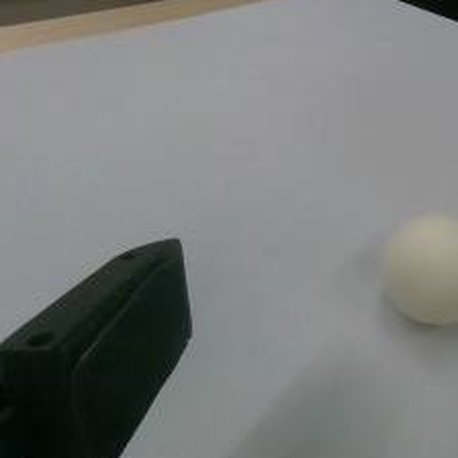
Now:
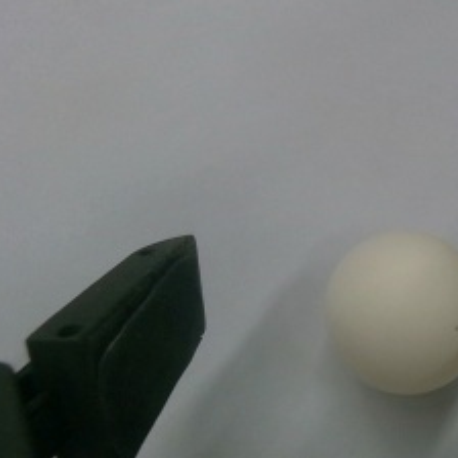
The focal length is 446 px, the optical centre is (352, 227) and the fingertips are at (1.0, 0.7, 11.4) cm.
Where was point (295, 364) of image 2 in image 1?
[351, 311]
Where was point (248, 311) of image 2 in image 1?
[314, 278]
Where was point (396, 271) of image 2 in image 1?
[431, 232]
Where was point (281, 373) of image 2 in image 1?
[341, 316]
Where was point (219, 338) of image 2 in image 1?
[284, 301]
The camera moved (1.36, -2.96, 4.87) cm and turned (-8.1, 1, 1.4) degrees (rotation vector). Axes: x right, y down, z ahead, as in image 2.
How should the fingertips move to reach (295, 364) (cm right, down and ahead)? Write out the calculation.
In image 1: (351, 311)
Lens distortion: small
With the camera's turn undone = (351, 311) rotated by (8.1, -1, -1.4) degrees = (345, 247)
Disparity in y = 247 - 364 = -117 px
Pixels from centre = 247 - 227 = 20 px
Depth = (focal length × move down - pixels from centre × move ahead) / disparity = (446 × (-2.96) - 20 × 4.87) / (-117) = (-1320.16 - 97.4) / (-117) = -1417.56 / (-117) = 12.1 cm
Right of the camera = (x - centre x) × depth / focal length = (295 - 352) × 12.1 / 446 = -1.5 cm
Down from the camera = (y - centre y) × depth / focal length = (364 - 227) × 12.1 / 446 = 3.7 cm
Offset = (right, down, depth) - fingertips = (-1.5, 3.7, 12.1) - (1.0, 0.7, 11.4) = (-2.5, 3.0, 0.7) cm
Is that point where the fingertips would close? no
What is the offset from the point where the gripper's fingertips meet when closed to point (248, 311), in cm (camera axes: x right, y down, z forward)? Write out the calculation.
In image 1: (314, 278)
Lens distortion: small
With the camera's turn undone = (314, 278) rotated by (8.1, -1, -1.4) degrees = (307, 216)
Disparity in y = 216 - 311 = -95 px
Pixels from centre = 216 - 227 = -11 px
Depth = (focal length × move down - pixels from centre × move ahead) / disparity = (446 × (-2.96) - (-11) × 4.87) / (-95) = (-1320.16 - (-53.57)) / (-95) = -1266.59 / (-95) = 13.3 cm
Right of the camera = (x - centre x) × depth / focal length = (248 - 352) × 13.3 / 446 = -3.1 cm
Down from the camera = (y - centre y) × depth / focal length = (311 - 227) × 13.3 / 446 = 2.5 cm
Offset = (right, down, depth) - fingertips = (-3.1, 2.5, 13.3) - (1.0, 0.7, 11.4) = (-4.1, 1.8, 1.9) cm
Is that point where the fingertips would close? no
